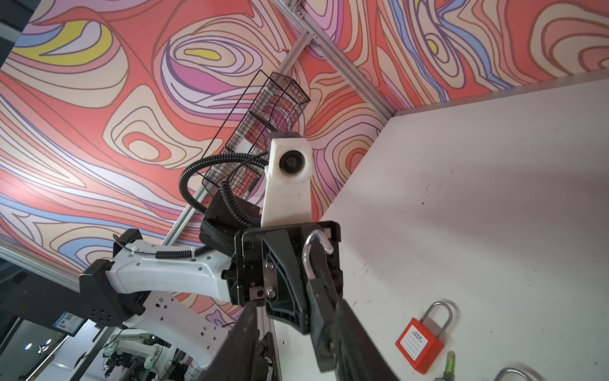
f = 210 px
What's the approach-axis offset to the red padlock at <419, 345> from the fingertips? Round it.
10cm forward.
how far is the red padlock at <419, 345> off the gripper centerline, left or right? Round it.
I'd say 17cm to the right.
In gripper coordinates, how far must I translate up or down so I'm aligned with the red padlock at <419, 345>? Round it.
The gripper should go 21cm down.
